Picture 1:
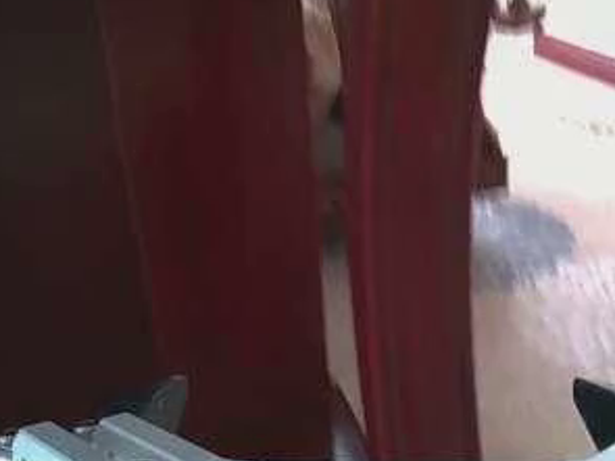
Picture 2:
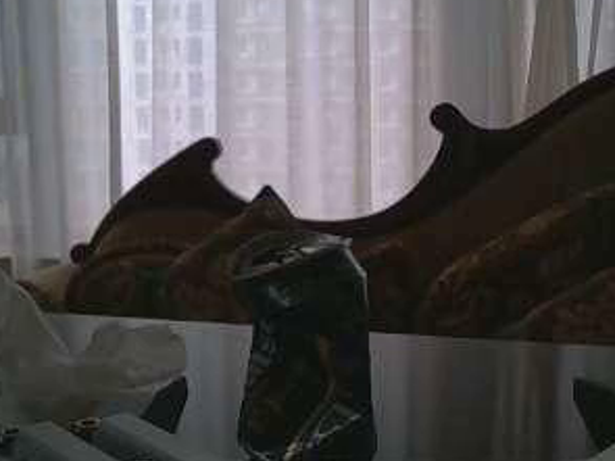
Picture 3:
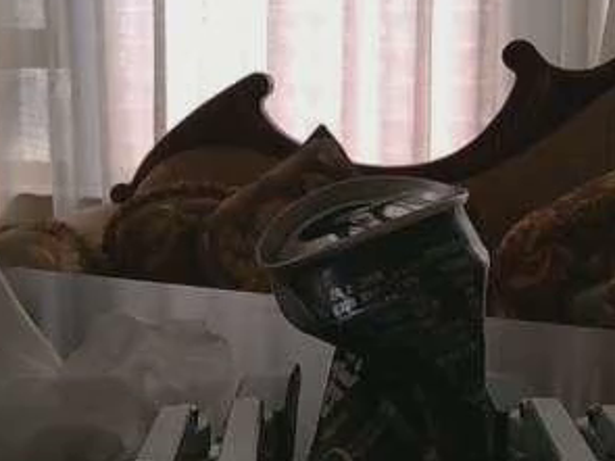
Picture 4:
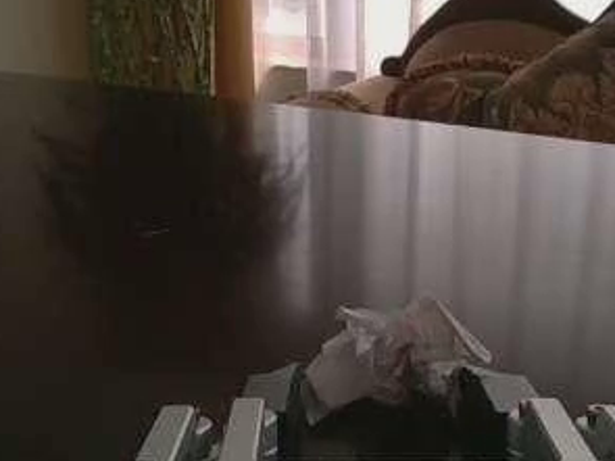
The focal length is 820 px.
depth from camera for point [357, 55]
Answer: 99.3 inches
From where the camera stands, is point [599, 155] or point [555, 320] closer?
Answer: point [555, 320]
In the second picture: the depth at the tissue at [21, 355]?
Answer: 15.0 inches
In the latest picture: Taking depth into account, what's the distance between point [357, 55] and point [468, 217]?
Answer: 88.0 inches
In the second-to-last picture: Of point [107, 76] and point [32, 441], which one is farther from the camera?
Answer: point [107, 76]
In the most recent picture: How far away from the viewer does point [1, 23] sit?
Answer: 100.4 inches
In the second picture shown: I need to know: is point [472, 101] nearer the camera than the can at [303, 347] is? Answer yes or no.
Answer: no
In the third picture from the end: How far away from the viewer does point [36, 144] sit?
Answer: 103.0 inches
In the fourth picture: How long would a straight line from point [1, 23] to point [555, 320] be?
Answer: 102.1 inches
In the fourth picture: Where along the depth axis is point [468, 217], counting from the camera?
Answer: 14.0 inches
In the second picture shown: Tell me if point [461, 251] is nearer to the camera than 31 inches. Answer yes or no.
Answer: no
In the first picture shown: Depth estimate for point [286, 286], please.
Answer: 35.0 inches
